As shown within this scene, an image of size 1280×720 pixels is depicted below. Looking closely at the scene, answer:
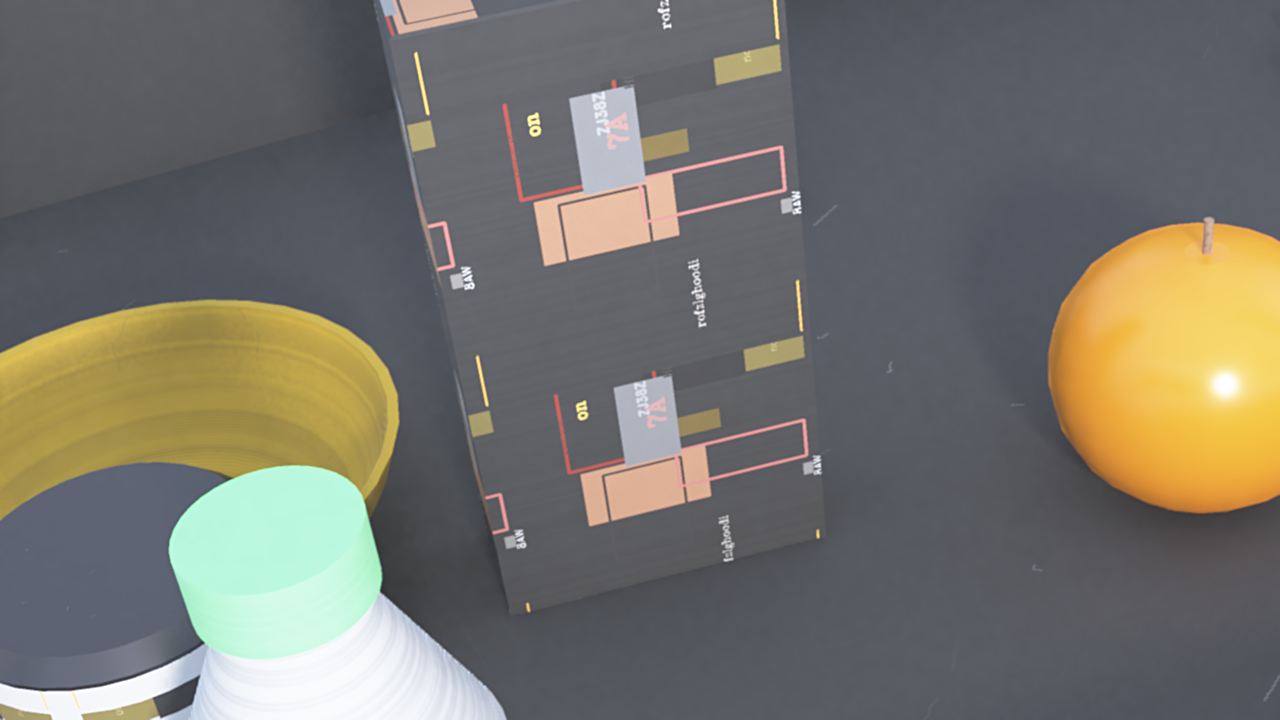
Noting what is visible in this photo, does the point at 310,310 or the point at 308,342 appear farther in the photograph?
the point at 310,310

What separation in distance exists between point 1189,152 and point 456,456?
294 mm

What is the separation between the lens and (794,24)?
0.81 m

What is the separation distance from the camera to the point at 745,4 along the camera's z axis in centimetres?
44.2

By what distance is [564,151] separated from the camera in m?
0.45

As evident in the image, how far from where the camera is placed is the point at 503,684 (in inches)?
19.95

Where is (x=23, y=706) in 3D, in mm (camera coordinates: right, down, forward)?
(-116, 65, 357)

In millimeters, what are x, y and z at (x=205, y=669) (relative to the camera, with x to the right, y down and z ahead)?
(-69, 49, 300)

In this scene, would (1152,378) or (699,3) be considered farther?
(1152,378)

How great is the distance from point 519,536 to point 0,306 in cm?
28.2

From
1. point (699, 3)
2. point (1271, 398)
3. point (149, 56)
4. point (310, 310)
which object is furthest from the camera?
point (149, 56)

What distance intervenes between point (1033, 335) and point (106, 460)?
0.967ft

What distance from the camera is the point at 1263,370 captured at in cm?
48.3

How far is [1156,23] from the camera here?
0.77 m

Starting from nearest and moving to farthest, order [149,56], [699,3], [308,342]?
[699,3], [308,342], [149,56]

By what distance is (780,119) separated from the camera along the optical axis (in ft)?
1.51

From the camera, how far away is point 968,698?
483mm

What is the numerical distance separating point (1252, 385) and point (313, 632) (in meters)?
0.29

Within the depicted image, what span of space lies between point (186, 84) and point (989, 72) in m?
0.32

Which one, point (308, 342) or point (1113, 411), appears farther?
point (308, 342)

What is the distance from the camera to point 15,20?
714 millimetres

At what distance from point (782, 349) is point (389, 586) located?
137 millimetres

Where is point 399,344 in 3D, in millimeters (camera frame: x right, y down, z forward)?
(-82, -5, 646)
